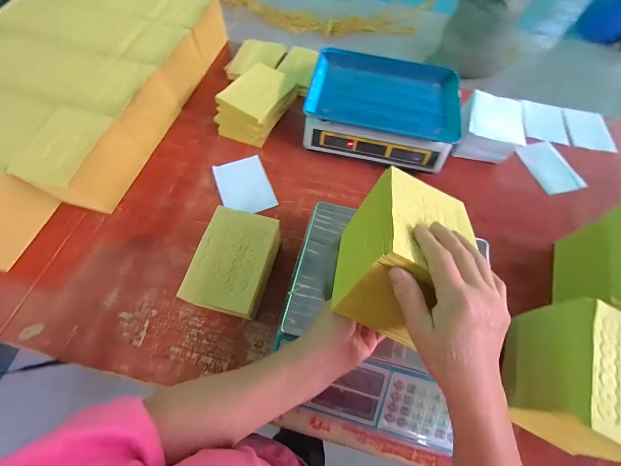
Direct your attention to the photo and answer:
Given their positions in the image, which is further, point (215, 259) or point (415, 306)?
point (215, 259)

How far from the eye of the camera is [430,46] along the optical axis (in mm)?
2031

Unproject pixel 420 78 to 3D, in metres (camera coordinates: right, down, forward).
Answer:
(0.251, -0.354, 0.609)

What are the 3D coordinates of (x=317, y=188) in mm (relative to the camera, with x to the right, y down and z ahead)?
(15, -99, 599)

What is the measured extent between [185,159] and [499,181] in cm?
72.8

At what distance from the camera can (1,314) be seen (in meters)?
0.458

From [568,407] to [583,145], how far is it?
0.687m

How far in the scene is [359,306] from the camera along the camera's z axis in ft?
0.988

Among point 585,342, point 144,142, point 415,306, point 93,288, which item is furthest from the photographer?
point 144,142

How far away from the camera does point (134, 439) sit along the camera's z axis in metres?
0.241

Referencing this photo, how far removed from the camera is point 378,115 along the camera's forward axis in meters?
0.582

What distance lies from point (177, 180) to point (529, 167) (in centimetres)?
82.7

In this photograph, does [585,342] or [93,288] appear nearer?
[585,342]

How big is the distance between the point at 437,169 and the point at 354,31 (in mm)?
2255

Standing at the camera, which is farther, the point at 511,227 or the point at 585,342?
the point at 511,227

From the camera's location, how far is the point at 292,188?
59.4 centimetres

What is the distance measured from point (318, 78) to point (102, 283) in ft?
1.946

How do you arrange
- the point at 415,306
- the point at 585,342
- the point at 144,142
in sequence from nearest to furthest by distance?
the point at 415,306 < the point at 585,342 < the point at 144,142

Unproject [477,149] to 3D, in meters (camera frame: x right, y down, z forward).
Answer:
(0.372, -0.186, 0.592)

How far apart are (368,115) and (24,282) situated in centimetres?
74.3

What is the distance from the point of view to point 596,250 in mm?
457

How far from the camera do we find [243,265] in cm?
42.1

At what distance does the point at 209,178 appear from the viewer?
60.4 centimetres
